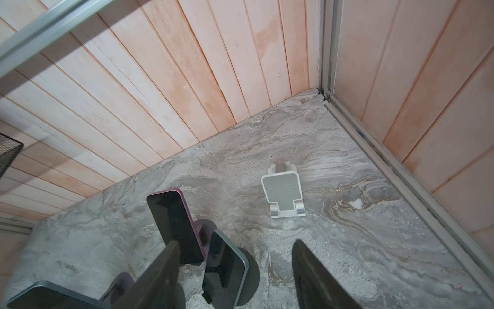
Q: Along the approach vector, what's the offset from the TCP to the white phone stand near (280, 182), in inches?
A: 7.4 in
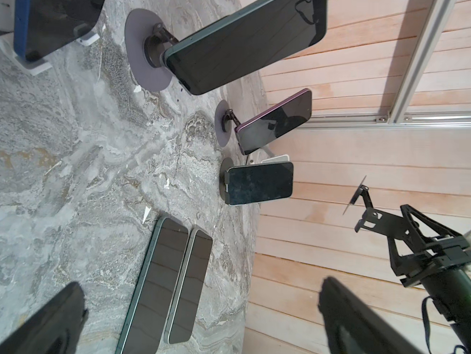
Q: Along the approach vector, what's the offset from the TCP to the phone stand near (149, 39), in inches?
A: 9.2 in
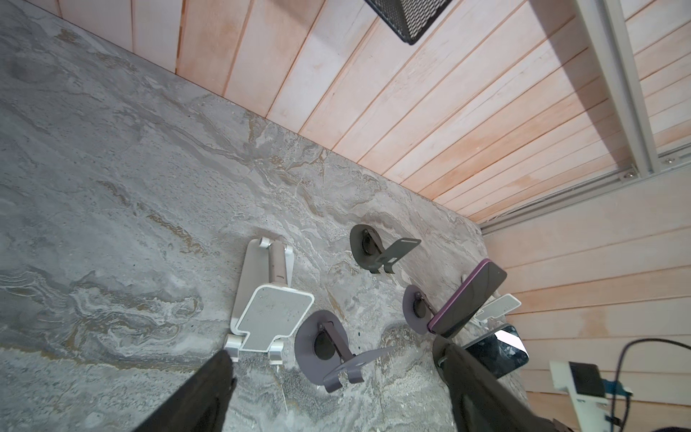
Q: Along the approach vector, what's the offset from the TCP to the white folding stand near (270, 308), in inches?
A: 5.0 in
